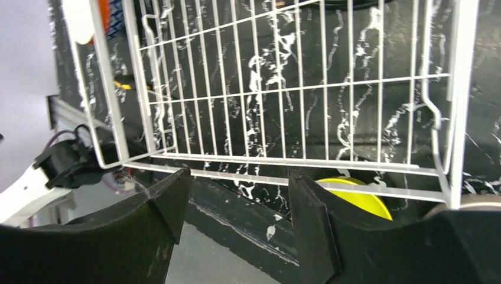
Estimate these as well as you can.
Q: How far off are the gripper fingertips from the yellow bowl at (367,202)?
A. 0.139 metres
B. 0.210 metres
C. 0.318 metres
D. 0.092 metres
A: B.
